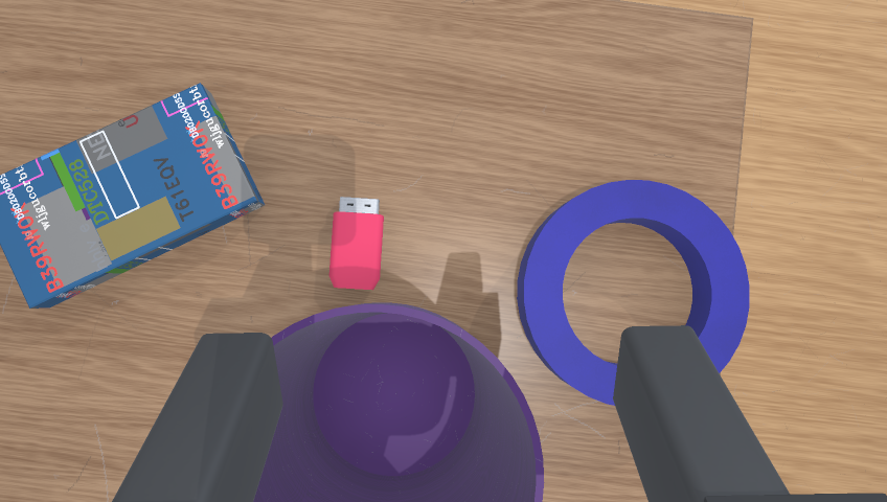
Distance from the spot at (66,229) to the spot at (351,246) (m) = 0.141
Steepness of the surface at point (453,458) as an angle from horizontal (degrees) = 86
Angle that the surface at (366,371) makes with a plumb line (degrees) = 90
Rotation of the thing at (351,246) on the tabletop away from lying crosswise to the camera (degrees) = 87
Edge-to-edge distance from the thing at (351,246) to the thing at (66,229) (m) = 0.037
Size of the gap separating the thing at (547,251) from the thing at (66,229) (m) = 0.140
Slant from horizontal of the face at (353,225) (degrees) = 0
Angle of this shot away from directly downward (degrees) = 4
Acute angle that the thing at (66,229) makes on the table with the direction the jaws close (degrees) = 25
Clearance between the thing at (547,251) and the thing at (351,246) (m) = 0.073
